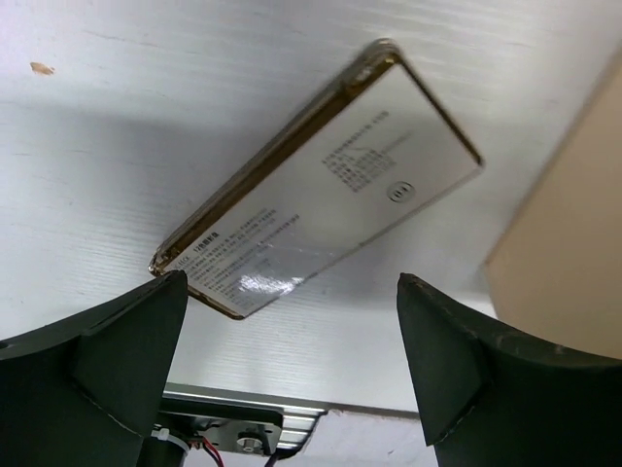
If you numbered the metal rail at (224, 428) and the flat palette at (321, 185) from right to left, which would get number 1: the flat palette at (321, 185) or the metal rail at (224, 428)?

the flat palette

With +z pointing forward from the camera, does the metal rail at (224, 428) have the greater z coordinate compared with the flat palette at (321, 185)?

yes

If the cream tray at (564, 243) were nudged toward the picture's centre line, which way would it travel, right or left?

left

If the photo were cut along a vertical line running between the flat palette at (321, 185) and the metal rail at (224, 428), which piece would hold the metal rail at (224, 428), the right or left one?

left

